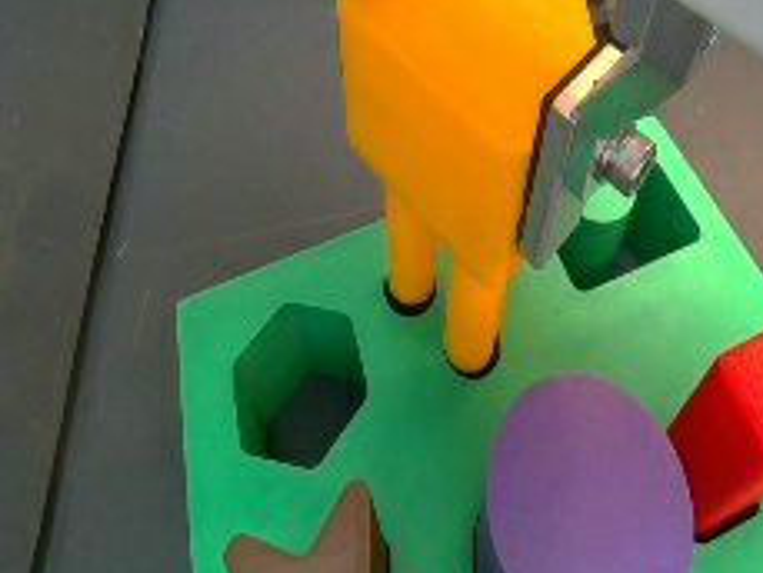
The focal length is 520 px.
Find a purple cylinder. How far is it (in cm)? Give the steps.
Position in the image: (584, 531)
Endpoints: (481, 518), (691, 518)
Size in the image = 691 - 481 = 210 px
Real size: about 5.0 cm
Depth = focal length * real size / size in the image = 520 * 5.0 / 210 = 12.4 cm
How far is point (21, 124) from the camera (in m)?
0.275
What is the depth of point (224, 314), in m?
0.212
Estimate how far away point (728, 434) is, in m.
0.141
